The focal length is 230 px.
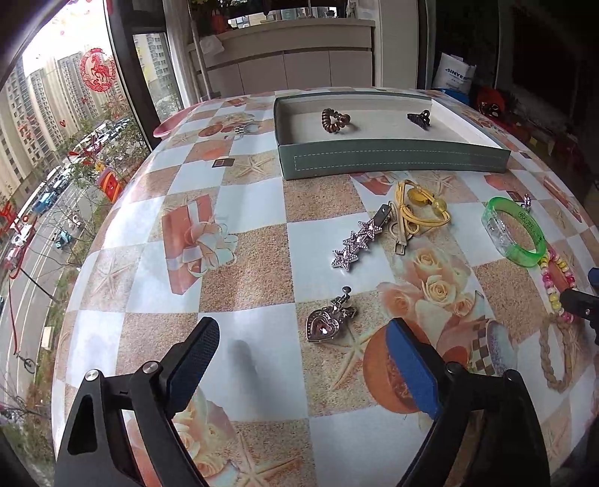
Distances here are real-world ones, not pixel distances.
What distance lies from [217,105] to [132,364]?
21.76 inches

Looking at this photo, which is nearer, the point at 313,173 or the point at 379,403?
the point at 379,403

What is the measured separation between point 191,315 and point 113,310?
0.241 feet

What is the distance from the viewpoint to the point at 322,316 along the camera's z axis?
12.2cm

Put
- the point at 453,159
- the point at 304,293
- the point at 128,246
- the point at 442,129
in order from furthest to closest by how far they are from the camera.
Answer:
the point at 442,129 → the point at 453,159 → the point at 128,246 → the point at 304,293

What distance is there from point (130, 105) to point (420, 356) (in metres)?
1.377

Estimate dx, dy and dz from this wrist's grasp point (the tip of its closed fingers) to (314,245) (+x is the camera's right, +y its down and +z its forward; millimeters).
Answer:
(9, -42, 28)

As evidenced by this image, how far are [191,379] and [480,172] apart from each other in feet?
1.086

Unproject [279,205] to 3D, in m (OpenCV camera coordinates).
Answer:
(-0.018, -0.042, 0.188)

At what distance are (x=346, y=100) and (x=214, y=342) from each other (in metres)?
0.389

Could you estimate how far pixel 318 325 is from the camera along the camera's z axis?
0.394 feet

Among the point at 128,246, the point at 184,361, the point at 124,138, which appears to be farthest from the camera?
the point at 124,138

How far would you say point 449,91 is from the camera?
109.0cm

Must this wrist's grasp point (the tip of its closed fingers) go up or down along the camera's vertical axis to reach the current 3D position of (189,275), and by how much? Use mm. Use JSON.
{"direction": "up", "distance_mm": 21}

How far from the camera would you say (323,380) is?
105 mm

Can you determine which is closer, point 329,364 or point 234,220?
point 329,364

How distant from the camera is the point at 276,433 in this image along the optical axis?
89 millimetres

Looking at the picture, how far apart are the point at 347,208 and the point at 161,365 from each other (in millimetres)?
163

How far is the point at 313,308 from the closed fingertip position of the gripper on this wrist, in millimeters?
8

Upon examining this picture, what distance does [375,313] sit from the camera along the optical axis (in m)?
0.125

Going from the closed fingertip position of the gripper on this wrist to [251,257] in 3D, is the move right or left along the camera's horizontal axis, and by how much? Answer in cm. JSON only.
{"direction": "left", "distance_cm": 3.5}

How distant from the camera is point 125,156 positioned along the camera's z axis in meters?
0.763

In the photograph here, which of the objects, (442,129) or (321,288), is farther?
(442,129)

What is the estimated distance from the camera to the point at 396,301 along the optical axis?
0.127 m

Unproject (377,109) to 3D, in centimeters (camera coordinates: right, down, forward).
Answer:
(13.2, -25.4, 32.7)

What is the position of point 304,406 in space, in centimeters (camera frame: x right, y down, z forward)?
(0.1, 7.4, 9.7)

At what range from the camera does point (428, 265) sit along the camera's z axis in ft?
0.457
